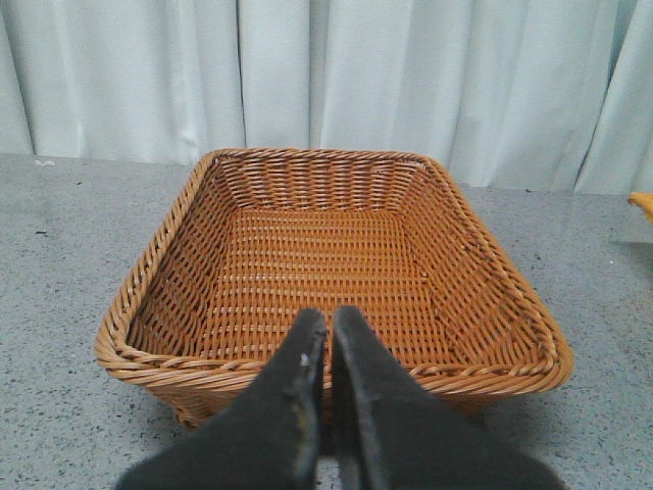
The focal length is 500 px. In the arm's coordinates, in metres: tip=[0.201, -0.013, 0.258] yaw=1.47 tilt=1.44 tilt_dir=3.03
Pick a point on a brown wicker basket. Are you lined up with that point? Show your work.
Brown wicker basket: at (270, 234)
Where the gripper would land if it went straight down: below the picture
Error right in the picture ≈ -0.035 m
Error up in the picture ≈ 0.326 m
Picture right, in the arm's axes = (cos(yaw), sin(yaw)) = (cos(1.47), sin(1.47)) = (0.101, 0.995)
Picture up, in the arm's axes = (-sin(yaw), cos(yaw)) = (-0.995, 0.101)
Move = error right * picture right + error up * picture up = -0.035 * (0.101, 0.995) + 0.326 * (-0.995, 0.101) = (-0.328, -0.002) m
New position = tip + move = (0.201, -0.013) + (-0.328, -0.002) = (-0.127, -0.015) m
Length of the move = sqrt((-0.328)^2 + (-0.002)^2) = 0.328 m
Lined up (within 0.02 m)? 0.328 >= 0.02, so no
